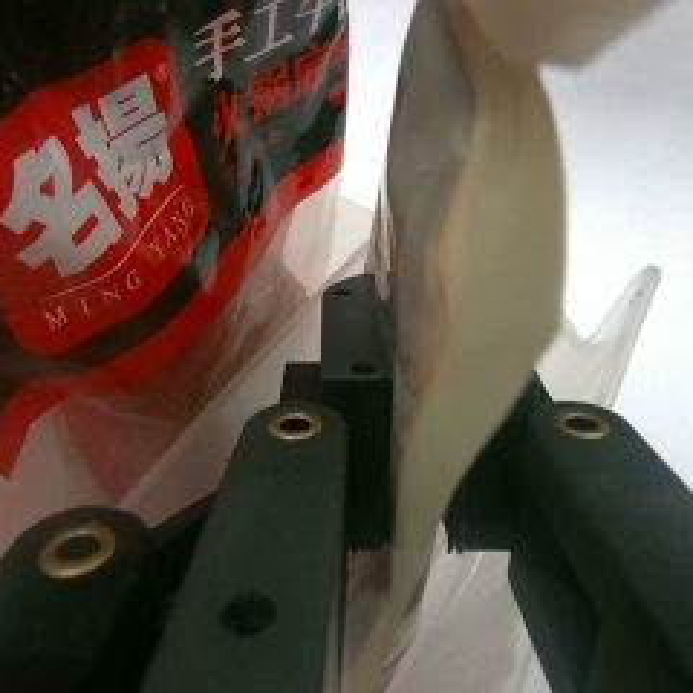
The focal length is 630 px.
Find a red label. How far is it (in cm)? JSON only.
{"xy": [76, 200], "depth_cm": 8.1}
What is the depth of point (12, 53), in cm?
7.0
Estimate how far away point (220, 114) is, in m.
0.103
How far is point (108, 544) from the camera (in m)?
0.062
